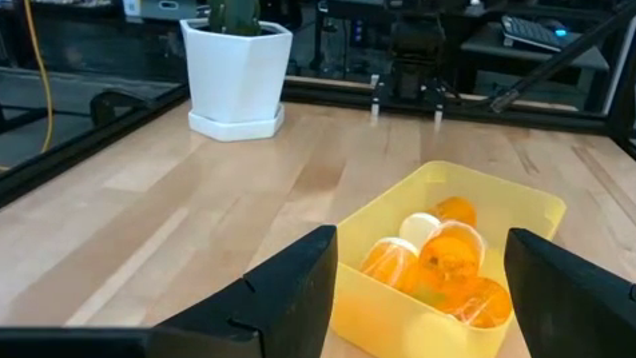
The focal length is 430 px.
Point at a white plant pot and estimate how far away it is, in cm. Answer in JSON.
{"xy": [237, 63], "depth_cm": 52.8}
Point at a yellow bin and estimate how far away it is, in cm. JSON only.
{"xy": [441, 350], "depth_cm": 24.5}
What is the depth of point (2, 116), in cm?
269.8
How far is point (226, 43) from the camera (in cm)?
51.4
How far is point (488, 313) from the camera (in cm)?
27.7
